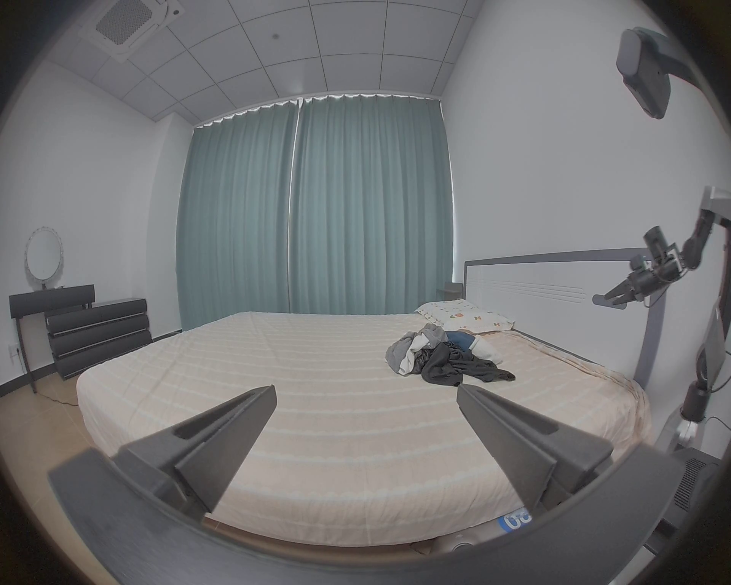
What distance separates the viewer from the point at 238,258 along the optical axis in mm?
1943

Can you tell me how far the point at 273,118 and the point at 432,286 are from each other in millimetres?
2718

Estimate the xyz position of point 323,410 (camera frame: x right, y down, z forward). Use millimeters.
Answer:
(-108, 306, 462)

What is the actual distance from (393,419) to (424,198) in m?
2.016

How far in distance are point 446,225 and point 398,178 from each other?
2.296 feet

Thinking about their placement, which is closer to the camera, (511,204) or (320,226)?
(511,204)

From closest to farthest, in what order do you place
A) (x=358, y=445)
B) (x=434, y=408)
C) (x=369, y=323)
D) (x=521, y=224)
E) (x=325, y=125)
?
(x=358, y=445) → (x=434, y=408) → (x=521, y=224) → (x=369, y=323) → (x=325, y=125)

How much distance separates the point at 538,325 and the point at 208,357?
1555 mm

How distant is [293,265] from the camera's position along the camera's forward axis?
76.70 inches

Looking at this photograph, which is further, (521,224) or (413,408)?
(521,224)

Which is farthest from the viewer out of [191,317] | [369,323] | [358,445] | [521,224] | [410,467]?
[191,317]

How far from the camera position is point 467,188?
1.535 m

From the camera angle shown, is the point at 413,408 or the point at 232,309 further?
the point at 232,309

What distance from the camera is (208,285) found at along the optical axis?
197.5 cm

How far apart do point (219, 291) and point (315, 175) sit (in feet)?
5.557

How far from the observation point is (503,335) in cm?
97.8

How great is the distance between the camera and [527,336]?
868 mm

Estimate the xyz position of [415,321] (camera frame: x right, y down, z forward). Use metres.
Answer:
(0.366, 0.209, 1.386)

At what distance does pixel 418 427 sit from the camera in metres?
0.394

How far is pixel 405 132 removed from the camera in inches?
70.68

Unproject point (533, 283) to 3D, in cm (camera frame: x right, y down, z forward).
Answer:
(88.2, -4.7, 84.2)

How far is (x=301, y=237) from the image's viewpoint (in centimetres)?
192.5

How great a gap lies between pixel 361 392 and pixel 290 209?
192.7 cm
